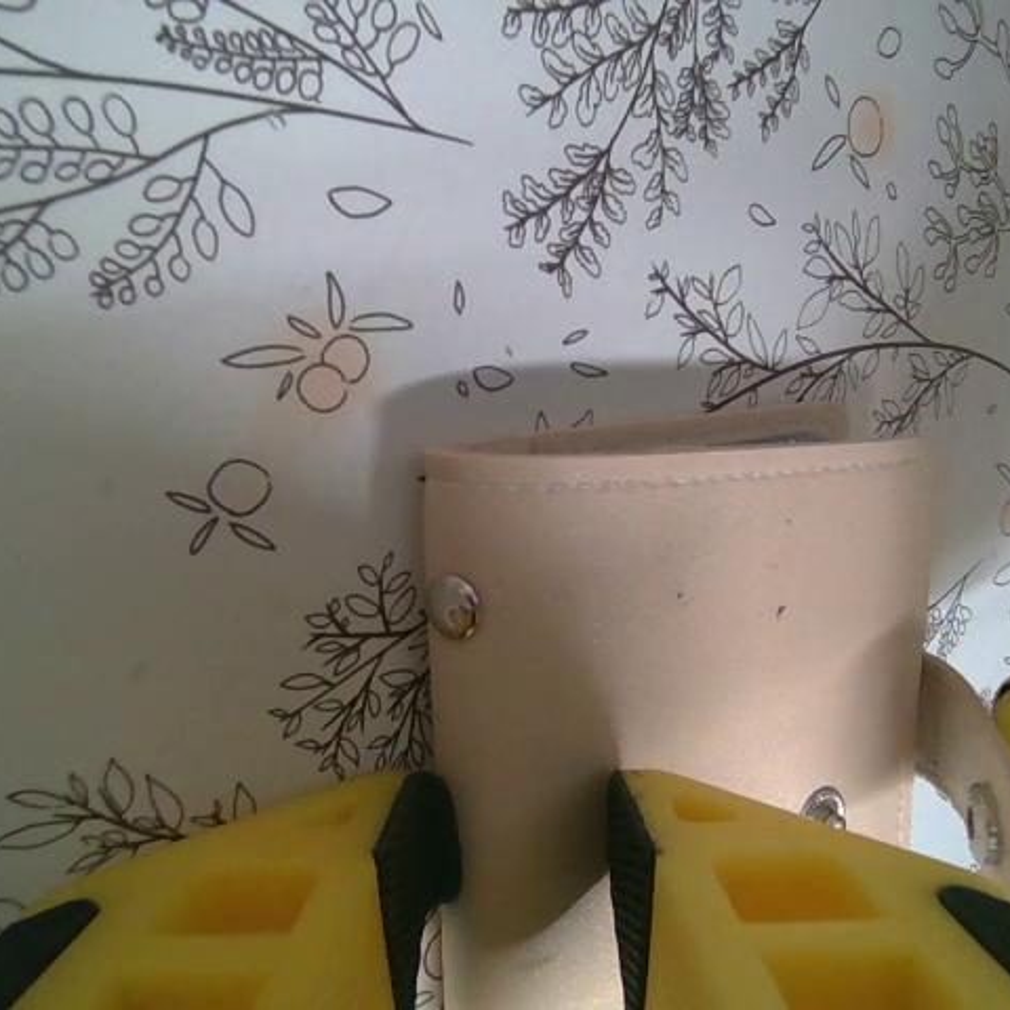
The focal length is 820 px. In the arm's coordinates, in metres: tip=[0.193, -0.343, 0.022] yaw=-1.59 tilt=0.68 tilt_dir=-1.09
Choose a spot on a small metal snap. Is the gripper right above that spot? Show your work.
Small metal snap: pixel (453, 600)
Going straight down, the gripper lands at: (515, 806)
Error right in the image ≈ -0.008 m
Error up in the image ≈ 0.026 m
Image right, in the arm's axes = (cos(yaw), sin(yaw)) = (cos(-1.59), sin(-1.59)) = (-0.019, -1.000)
Image up, in the arm's axes = (-sin(yaw), cos(yaw)) = (1.000, -0.019)
Move = error right * image right + error up * image up = -0.008 * (-0.019, -1.000) + 0.026 * (1.000, -0.019) = (0.026, 0.008) m
Target = tip + move = (0.193, -0.343) + (0.026, 0.008) = (0.219, -0.335) m
Length of the move = sqrt(0.026^2 + 0.008^2) = 0.027 m
Lined up (within 0.02 m)? 0.027 >= 0.02, so no
